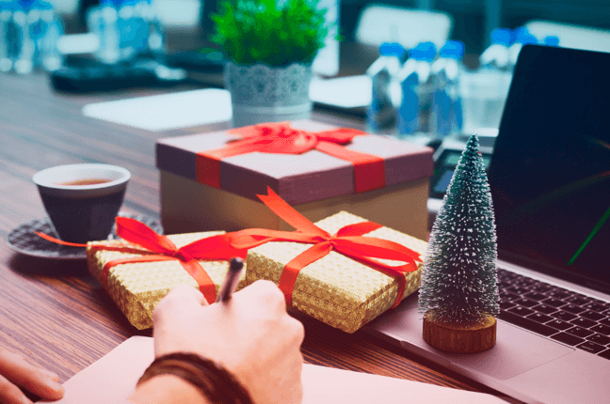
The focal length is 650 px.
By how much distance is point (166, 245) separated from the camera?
682 mm

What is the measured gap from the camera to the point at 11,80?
227 centimetres

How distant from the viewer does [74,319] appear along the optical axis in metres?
0.64

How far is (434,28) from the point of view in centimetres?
224

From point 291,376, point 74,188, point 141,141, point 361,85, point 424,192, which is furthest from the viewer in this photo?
point 361,85

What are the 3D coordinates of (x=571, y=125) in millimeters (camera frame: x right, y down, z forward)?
(319, -92, 773)

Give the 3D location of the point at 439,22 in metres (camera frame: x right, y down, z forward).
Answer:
(0.46, -0.62, 2.23)

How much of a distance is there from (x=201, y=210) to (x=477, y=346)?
41cm

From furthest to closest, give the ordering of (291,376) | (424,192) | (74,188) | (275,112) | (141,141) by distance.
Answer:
1. (141,141)
2. (275,112)
3. (424,192)
4. (74,188)
5. (291,376)

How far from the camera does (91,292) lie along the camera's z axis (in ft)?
2.29

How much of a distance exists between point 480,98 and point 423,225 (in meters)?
0.66

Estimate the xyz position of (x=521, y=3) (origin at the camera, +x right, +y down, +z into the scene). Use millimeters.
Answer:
(804, -738, 2402)

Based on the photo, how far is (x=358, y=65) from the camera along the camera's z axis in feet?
7.71

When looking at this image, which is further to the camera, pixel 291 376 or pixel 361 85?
pixel 361 85

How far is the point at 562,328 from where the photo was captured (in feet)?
1.96

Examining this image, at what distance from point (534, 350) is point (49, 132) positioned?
4.10 feet

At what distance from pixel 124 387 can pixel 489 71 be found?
1319 millimetres

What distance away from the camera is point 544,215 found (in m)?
0.77

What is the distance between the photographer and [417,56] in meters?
1.26

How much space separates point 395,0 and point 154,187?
2.07 meters

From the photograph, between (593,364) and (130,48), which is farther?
(130,48)

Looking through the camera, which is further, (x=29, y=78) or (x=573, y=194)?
(x=29, y=78)

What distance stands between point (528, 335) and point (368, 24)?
2.20 metres
